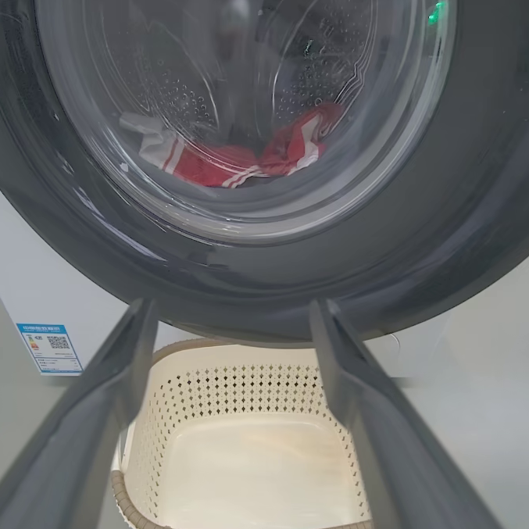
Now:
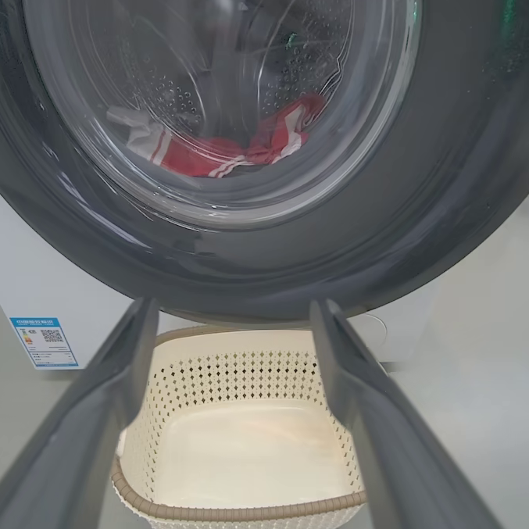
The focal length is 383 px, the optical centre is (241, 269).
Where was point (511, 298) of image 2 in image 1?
[526, 313]
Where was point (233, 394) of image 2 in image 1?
[240, 406]
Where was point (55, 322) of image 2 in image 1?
[61, 329]
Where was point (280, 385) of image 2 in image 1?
[288, 399]
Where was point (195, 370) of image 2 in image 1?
[202, 382]
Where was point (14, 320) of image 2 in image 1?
[20, 326]
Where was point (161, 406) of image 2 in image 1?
[167, 418]
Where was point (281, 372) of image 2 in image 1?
[290, 386]
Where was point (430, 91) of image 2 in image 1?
[456, 104]
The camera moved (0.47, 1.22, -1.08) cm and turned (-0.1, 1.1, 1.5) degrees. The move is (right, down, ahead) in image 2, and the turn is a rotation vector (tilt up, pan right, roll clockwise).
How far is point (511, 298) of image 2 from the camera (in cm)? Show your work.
In image 1: (526, 313)
Lens distortion: too large to triangulate
Estimated depth ≈ 78.7 cm
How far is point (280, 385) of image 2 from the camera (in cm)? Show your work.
In image 1: (288, 399)
Lens distortion: small
With the camera's turn undone = (288, 399) rotated by (0.1, -1.1, -1.5) degrees = (284, 397)
Shift in y = 397 - 385 = 12 px
Pixels from centre = 397 - 269 = 128 px
Depth = (focal length · move down - pixels from centre · move ahead) / shift = (383 · 1.22 - 128 · (-1.08)) / 12 = (467.26 - (-138.24)) / 12 = 605.5 / 12 = 50.5 cm
